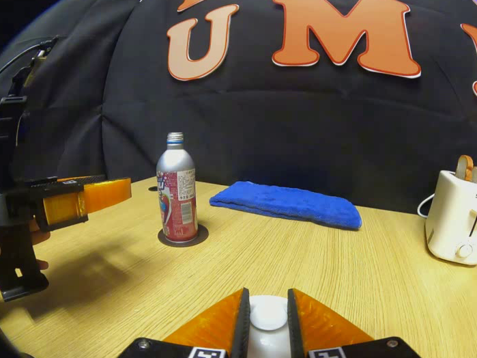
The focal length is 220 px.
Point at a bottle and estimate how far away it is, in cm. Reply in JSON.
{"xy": [175, 167], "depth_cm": 31.5}
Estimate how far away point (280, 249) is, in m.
0.38
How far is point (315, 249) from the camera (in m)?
0.38
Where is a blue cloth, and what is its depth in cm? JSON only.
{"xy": [278, 201], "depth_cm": 55.2}
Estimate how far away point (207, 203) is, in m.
0.59
